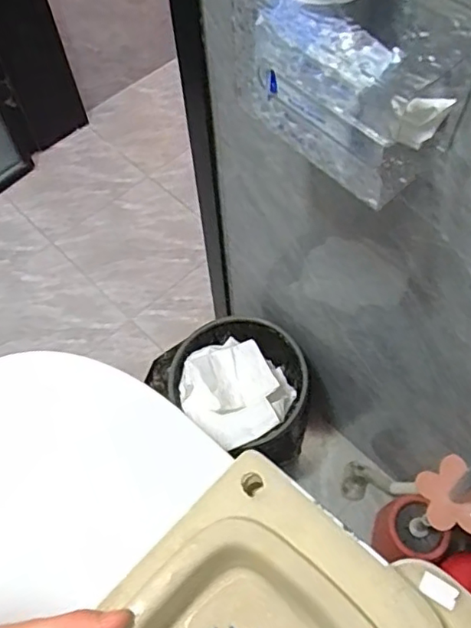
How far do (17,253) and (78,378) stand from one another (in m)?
0.781

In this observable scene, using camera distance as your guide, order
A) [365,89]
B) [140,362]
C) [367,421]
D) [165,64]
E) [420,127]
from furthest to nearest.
[165,64], [140,362], [367,421], [420,127], [365,89]

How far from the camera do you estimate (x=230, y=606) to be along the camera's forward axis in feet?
1.164

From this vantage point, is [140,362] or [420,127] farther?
[140,362]

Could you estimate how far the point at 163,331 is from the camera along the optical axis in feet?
4.361

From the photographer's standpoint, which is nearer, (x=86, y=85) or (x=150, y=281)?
(x=150, y=281)

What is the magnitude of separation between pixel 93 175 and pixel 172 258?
14.77 inches

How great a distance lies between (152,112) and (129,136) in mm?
111

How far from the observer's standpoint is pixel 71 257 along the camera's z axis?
143.7 centimetres

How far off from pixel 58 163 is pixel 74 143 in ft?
0.280

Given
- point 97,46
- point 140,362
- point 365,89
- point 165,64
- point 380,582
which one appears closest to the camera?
point 380,582

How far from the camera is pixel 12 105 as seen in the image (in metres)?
1.517

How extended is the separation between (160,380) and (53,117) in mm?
945

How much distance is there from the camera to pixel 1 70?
144.5 cm

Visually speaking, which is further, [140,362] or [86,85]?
[86,85]

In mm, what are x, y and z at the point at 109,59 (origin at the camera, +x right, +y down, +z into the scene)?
(-358, -723, 1667)

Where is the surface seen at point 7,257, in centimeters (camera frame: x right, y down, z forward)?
(-57.0, -14.2, 147.1)

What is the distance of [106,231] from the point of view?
146.5 centimetres

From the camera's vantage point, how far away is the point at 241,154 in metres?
0.770

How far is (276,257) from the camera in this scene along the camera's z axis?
972mm

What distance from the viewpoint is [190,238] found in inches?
56.50

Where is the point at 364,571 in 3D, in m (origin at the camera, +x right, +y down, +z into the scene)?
(0.078, 0.155, 0.347)

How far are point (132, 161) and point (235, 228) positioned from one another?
0.801m
